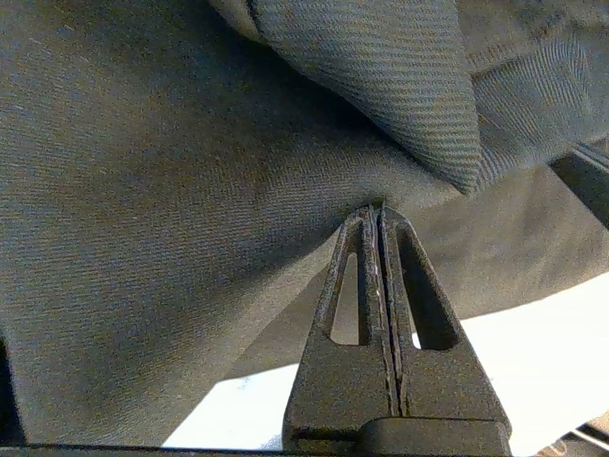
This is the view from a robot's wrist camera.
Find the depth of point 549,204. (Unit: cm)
26.3 cm.
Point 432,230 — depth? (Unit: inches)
8.9 in.
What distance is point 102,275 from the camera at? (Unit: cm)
10.9 cm.
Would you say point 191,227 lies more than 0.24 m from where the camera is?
No.
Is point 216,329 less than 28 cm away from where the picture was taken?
Yes.
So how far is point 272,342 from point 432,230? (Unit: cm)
10.5 cm.
